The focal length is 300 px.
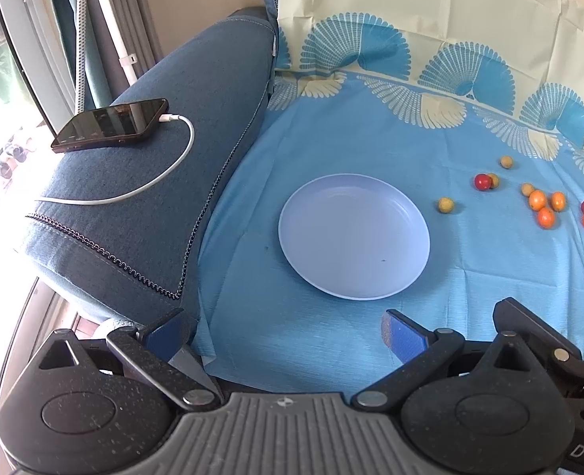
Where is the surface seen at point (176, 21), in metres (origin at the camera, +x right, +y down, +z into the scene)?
(-0.379, -0.717, 0.728)

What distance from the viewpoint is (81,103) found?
529mm

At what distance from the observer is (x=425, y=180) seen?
44.9 cm

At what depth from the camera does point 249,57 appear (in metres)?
0.48

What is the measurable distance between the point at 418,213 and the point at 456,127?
1.014 feet

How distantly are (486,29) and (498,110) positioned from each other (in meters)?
0.21

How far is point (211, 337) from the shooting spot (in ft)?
1.03

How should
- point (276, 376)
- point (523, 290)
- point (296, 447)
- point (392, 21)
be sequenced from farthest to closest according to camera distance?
point (392, 21) > point (523, 290) > point (276, 376) > point (296, 447)

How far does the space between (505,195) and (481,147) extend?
131 mm

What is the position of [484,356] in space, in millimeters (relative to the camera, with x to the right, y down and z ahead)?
(60, 37, 72)

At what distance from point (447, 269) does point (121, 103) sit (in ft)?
1.65

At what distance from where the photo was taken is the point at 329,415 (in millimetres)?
55

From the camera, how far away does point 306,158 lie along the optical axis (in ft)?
1.56

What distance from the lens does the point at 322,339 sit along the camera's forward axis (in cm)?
31.4

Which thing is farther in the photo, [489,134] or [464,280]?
[489,134]

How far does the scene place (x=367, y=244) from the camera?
14.78 inches

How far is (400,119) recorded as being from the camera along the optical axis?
0.53 m

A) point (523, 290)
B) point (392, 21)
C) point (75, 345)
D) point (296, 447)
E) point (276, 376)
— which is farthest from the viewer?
point (392, 21)

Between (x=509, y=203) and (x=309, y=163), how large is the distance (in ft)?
1.21

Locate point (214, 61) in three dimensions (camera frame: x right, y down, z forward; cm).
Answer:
(-12.8, -29.5, 41.9)

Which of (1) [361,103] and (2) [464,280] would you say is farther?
(1) [361,103]

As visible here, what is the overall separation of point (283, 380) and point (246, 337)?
0.213 feet

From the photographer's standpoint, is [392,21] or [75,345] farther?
[392,21]
